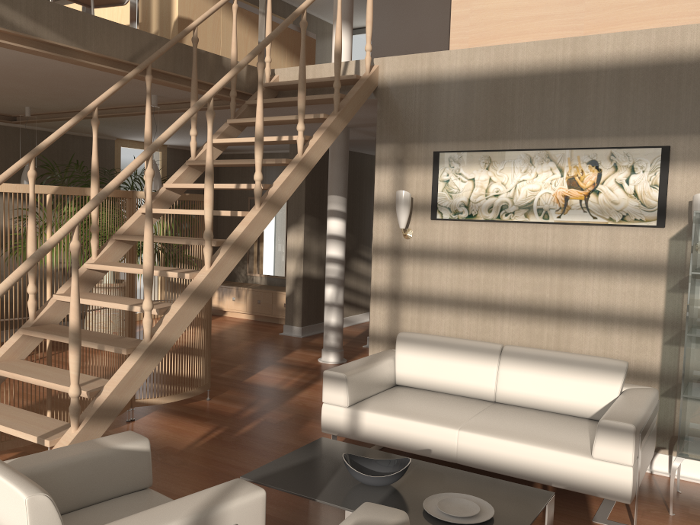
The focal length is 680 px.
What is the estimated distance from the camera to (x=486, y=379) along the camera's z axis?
13.9 feet

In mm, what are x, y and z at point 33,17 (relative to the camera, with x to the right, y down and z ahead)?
(-1790, -1389, 3793)

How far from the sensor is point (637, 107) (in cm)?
417

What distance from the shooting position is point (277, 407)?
17.3 feet

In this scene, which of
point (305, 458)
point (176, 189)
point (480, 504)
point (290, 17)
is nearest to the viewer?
point (480, 504)

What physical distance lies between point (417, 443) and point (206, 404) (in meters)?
2.11

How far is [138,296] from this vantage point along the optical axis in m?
9.08

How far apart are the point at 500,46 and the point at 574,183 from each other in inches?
42.1

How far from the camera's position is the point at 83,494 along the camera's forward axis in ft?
8.34

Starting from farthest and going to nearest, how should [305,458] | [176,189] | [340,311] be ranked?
1. [340,311]
2. [176,189]
3. [305,458]

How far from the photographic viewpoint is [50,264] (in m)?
4.01

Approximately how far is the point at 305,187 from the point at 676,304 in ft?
16.2

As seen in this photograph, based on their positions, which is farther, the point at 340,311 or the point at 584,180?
the point at 340,311

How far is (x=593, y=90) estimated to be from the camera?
14.1 ft

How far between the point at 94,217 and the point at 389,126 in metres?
2.21

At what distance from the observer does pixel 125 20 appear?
643cm

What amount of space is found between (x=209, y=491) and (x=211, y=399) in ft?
10.6

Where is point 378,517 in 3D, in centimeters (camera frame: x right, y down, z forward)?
(9, 80, 213)

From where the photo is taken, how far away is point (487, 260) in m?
4.70

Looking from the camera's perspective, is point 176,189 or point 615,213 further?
point 176,189

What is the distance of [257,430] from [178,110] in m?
2.96

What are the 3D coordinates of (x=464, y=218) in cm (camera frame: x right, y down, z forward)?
(80, -31, 476)
